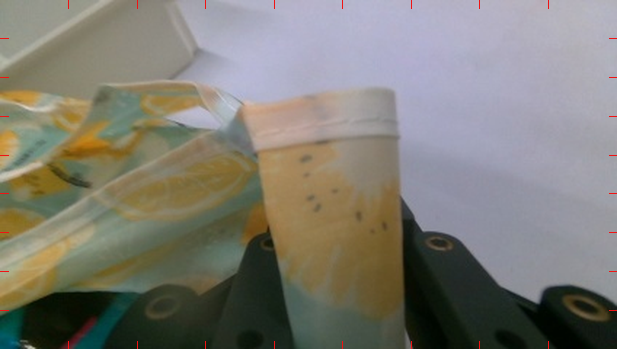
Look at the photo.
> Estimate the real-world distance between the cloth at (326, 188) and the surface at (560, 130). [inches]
Roughly 6 inches
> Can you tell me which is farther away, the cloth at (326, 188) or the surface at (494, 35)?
The surface at (494, 35)
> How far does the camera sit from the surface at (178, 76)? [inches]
Roughly 12 inches
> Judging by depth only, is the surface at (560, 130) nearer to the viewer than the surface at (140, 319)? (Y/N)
N
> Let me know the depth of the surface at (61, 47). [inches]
Roughly 9 inches
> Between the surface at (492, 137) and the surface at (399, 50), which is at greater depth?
The surface at (399, 50)
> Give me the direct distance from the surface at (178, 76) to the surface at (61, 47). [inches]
Roughly 3 inches
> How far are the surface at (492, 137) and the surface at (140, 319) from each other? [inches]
Roughly 7 inches
